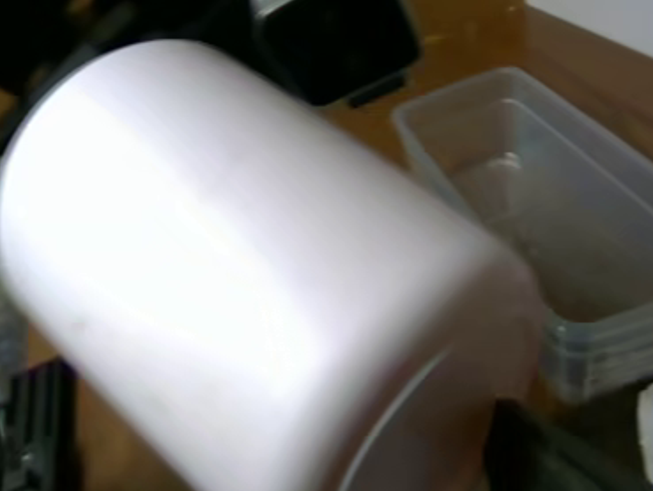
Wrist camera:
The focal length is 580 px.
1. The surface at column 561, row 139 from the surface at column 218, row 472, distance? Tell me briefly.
Roughly 53.9cm.
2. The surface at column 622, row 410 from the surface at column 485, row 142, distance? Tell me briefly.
Roughly 31.5cm.
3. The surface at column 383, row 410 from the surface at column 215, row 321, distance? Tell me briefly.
Roughly 2.4cm.
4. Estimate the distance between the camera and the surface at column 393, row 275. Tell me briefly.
Roughly 7.5cm.
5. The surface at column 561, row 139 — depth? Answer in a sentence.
It's about 55.0cm away.
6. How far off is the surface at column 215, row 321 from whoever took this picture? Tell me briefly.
Depth: 7.6cm.
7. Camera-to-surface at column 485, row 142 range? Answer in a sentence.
I'd say 63.7cm.
